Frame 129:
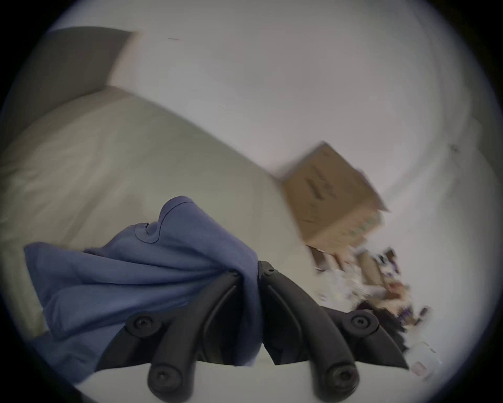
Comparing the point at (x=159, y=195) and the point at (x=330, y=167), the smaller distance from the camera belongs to the point at (x=159, y=195).
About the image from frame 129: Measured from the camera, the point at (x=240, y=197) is 61.9 cm away.
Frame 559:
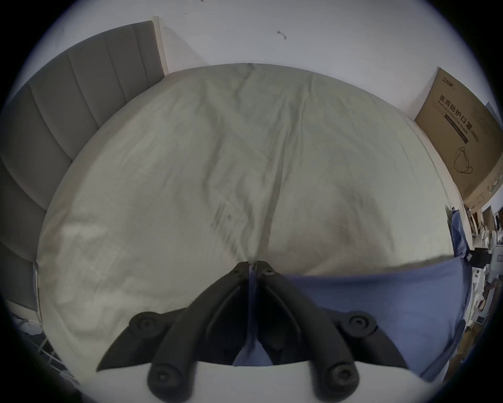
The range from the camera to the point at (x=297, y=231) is 12.5 cm.
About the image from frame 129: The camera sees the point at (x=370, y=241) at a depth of 208.0 cm.
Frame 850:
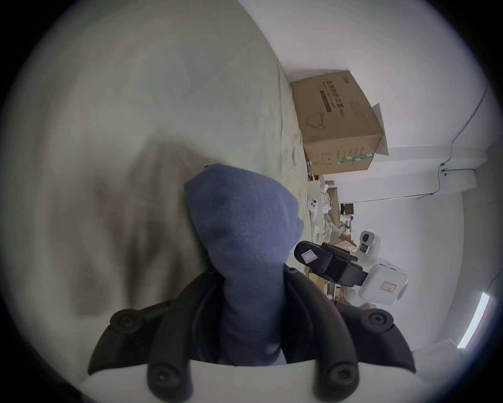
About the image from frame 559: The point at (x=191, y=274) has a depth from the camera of 10.5 cm.
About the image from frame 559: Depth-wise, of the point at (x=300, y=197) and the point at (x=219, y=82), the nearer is the point at (x=300, y=197).
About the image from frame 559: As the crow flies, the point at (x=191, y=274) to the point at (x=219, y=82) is 43.4 cm.
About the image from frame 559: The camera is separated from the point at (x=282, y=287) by 7.2 cm.
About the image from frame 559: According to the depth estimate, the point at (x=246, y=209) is 13.4 cm from the camera.
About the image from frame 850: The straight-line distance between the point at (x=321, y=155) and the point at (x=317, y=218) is 42.4 cm.
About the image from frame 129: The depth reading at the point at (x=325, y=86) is 70.8 cm.
